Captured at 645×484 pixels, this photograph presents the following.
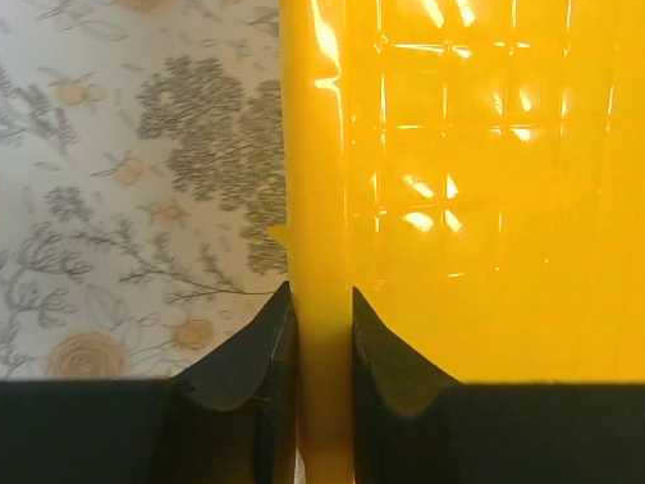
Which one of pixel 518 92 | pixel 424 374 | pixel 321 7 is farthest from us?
pixel 518 92

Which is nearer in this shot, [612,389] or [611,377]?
[612,389]

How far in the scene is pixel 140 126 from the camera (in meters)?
0.262

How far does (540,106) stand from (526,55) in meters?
0.018

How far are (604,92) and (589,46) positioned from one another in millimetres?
17

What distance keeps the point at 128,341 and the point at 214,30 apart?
0.173 meters

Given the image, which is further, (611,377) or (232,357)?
(611,377)

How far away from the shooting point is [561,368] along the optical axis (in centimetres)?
19.5

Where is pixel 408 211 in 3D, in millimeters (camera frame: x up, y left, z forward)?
(10, -29, 166)

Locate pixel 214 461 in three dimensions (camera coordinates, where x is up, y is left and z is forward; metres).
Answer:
(-0.021, 0.011, 0.049)

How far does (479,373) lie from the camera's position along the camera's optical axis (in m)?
0.188

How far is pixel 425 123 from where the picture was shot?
15.9 centimetres

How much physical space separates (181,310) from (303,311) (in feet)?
0.577

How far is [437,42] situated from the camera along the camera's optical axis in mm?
154

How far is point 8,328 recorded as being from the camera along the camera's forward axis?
0.251 m

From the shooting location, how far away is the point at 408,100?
15.7 cm

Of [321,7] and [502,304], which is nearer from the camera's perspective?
[321,7]

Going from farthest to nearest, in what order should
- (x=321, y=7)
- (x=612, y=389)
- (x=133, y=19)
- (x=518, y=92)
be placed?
(x=133, y=19), (x=518, y=92), (x=321, y=7), (x=612, y=389)

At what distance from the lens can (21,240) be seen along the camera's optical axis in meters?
0.250

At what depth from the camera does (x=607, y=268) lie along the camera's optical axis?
188mm

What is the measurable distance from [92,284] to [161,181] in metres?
0.065

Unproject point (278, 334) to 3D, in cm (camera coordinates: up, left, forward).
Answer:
(-1.9, 0.9, 10.3)

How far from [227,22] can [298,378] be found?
0.221 m
